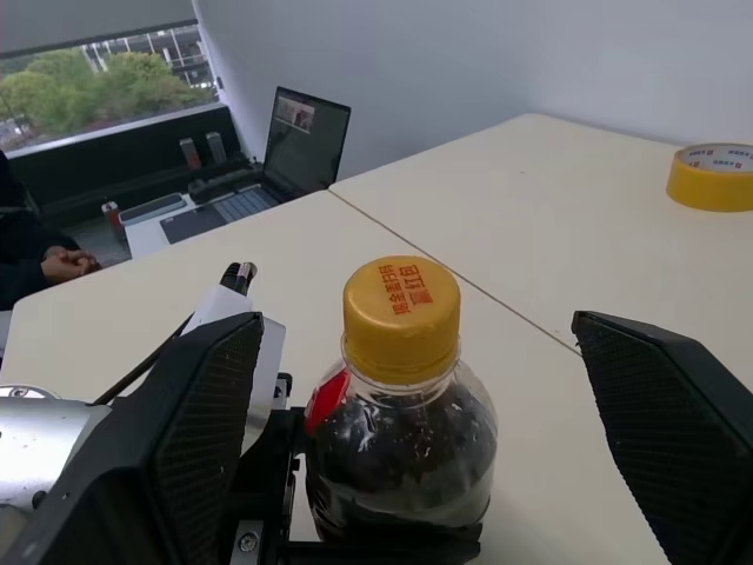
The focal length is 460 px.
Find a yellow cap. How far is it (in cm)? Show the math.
Location: (401, 300)
Opposite edges: (401, 256), (401, 384)
Apparent span = 384 - 256 = 128 px
True span ≈ 3.2 cm
Depth = focal length · true span / apparent span = 460 · 3.2 / 128 = 11.5 cm
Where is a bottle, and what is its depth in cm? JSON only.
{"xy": [401, 418], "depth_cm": 12.8}
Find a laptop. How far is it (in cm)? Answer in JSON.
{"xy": [310, 124], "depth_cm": 92.0}
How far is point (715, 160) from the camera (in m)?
0.50
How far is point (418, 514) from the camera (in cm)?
13.6
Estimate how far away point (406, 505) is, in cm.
13.4
